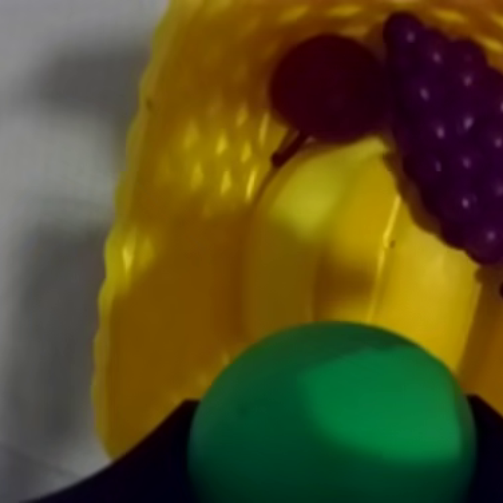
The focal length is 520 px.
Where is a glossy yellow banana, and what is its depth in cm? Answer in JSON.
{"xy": [337, 241], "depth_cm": 23.4}
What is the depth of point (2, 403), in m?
0.307
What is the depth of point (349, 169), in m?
0.230
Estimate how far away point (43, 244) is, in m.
0.284
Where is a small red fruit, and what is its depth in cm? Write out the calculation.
Pixel: (324, 83)
Edge pixels: (272, 73), (385, 101)
Span in pixels = √((385 - 272)² + (101 - 73)²) = 116 px
Physical span ≈ 5.0 cm
Distance from the camera = focal length × physical span / span in pixels = 520 × 5.0 / 116 = 22.4 cm
